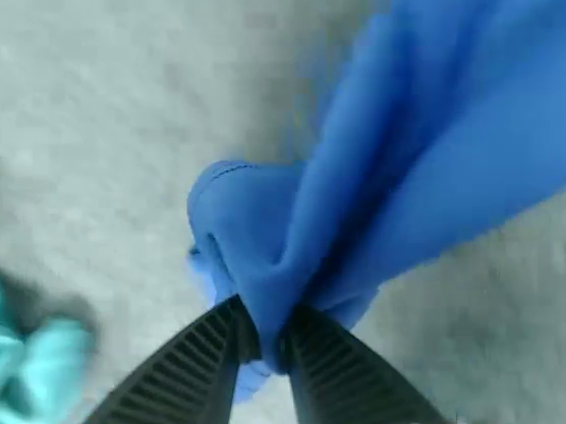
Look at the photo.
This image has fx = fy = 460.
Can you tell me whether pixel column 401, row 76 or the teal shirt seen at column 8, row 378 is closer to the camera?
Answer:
pixel column 401, row 76
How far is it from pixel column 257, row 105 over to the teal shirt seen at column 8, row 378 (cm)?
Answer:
18.9 centimeters
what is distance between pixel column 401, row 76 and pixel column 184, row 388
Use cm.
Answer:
12.7 centimeters
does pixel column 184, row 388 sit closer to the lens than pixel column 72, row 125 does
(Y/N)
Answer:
Y
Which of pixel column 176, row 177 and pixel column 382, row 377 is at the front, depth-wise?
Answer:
pixel column 382, row 377
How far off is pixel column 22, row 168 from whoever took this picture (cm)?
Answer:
25.8 centimeters
